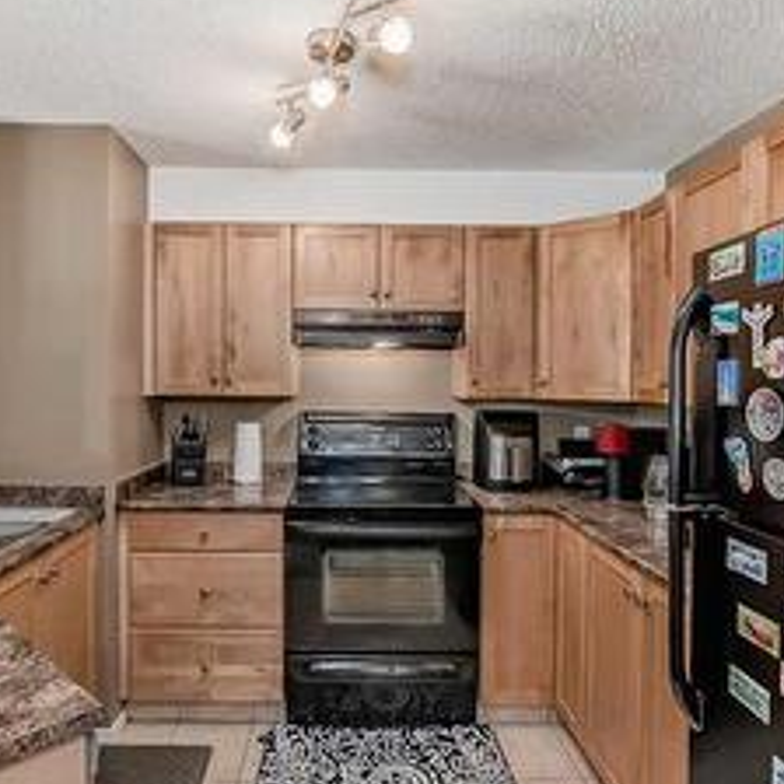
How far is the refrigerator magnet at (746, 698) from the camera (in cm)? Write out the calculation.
Edges: (726, 673), (772, 712)
Actual size ≈ 10.8 cm
Size in pixels = sqrt((772 - 726)^2 + (712 - 673)^2) = 60 px
Focal length ≈ 720 px
Distance = focal length * actual size / size in pixels = 720 * 10.8 / 60 = 129.6 cm
